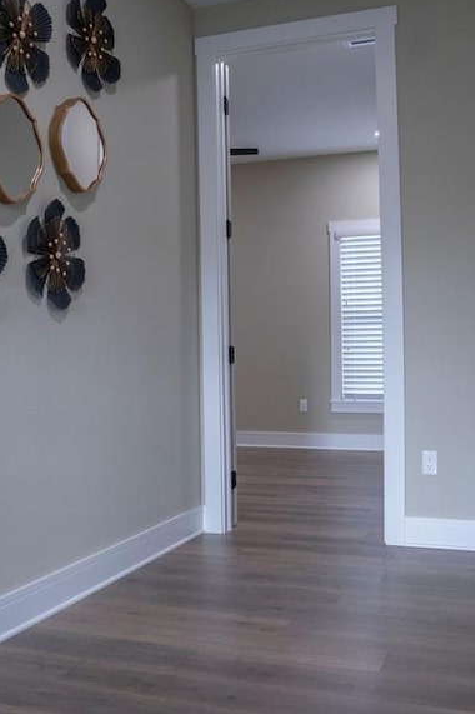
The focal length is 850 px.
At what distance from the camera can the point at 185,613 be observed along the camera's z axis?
317 cm

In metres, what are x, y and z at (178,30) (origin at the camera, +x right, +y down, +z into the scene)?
(-0.31, -1.71, 4.47)

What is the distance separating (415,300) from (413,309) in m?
0.04

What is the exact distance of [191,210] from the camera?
459 cm

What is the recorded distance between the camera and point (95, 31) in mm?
3501

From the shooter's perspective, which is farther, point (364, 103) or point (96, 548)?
point (364, 103)

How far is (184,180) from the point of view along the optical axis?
451cm

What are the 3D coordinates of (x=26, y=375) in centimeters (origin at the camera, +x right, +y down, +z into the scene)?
(-76, 7, 304)

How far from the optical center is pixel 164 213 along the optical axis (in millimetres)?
4244

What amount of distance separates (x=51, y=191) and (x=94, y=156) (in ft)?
1.15

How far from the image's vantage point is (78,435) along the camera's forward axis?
3379mm

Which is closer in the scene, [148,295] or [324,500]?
[148,295]

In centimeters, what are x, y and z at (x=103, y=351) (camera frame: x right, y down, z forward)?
(-57, -2, 359)

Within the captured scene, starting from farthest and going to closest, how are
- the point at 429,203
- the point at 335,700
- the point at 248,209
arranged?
the point at 248,209, the point at 429,203, the point at 335,700

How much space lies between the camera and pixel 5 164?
289cm

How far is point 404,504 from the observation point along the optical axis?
426cm

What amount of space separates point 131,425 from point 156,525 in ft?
1.84

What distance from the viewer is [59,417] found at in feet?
10.7

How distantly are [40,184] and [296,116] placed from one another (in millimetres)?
3920

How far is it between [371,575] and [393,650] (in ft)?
3.02

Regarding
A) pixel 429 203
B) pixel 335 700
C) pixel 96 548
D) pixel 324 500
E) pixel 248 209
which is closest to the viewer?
pixel 335 700

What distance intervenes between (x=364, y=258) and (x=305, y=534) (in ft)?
13.5

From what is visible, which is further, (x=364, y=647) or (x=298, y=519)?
(x=298, y=519)
